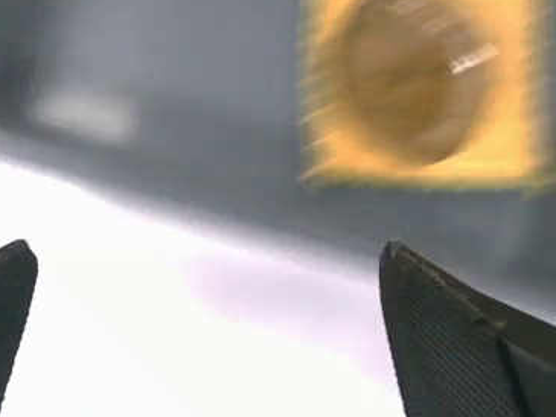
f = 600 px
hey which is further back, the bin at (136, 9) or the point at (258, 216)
The more distant is the bin at (136, 9).
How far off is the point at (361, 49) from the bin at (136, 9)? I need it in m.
roughly 0.19 m
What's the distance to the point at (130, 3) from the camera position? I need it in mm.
455 mm from the camera.
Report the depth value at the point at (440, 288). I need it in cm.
Roughly 11 cm.
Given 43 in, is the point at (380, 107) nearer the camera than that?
Yes.
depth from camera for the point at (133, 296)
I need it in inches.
The camera is 18 in from the point at (133, 296).
